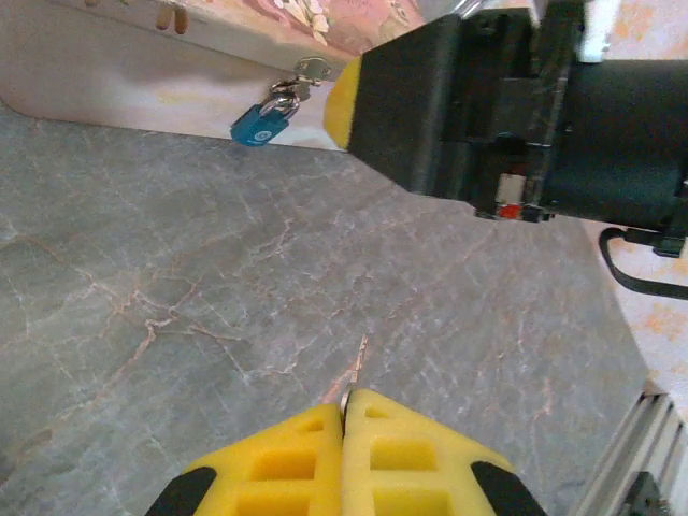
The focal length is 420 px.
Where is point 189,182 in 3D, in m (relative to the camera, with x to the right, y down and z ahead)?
(-0.082, -0.042, 0.233)

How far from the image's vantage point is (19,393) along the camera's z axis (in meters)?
0.156

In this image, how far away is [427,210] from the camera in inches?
14.84

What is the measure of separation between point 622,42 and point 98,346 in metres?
0.775

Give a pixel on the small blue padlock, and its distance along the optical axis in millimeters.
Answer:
(259,120), 233 millimeters

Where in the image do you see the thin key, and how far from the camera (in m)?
(360, 356), 0.269 m

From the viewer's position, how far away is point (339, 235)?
294mm

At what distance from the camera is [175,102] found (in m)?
0.209

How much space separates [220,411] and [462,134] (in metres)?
0.162

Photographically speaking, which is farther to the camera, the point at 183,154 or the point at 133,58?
the point at 183,154

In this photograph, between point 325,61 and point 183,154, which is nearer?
point 325,61

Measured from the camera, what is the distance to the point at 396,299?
1.015 ft

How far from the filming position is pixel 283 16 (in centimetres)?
19.6

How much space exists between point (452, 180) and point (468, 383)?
234 mm

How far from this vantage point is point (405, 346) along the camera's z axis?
29.9 cm

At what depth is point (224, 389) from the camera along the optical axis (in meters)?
0.206

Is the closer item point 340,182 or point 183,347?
point 183,347

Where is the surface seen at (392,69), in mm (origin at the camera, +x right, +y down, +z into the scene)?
(19, -67, 149)

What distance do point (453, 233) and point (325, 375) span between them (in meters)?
0.205
